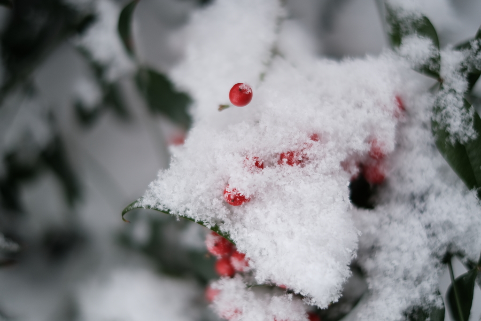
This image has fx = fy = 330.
[request] What depth does the camera see the snow-covered leaf located at [141, 205] at, in cm? Answer in a sentence.
[reply] The snow-covered leaf located at [141, 205] lies at roughly 9.7 cm from the camera.
[request] Quick one: depth of the spot at pixel [460, 153], in cm? Answer in a sentence.
[reply] The spot at pixel [460, 153] is at a depth of 11.2 cm.
[request] Tell me if the spot at pixel [283, 207] is nearer to the camera than 20 cm. Return a boolean.
[reply] True
